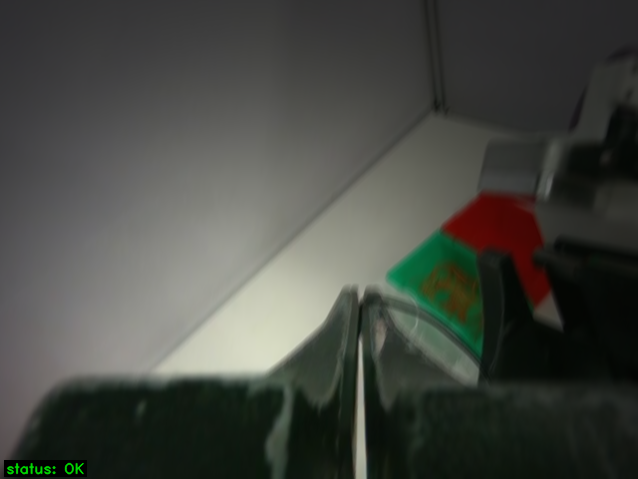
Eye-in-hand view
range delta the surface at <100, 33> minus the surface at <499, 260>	0.344 metres
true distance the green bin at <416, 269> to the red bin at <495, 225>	0.174 metres
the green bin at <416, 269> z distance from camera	0.656 metres
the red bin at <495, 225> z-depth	0.705 metres
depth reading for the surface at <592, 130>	0.143 metres
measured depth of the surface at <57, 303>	0.631 metres
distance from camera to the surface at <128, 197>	0.646 metres
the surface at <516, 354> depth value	0.218 metres
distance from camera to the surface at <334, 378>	0.073 metres
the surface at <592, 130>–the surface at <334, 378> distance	0.134 metres
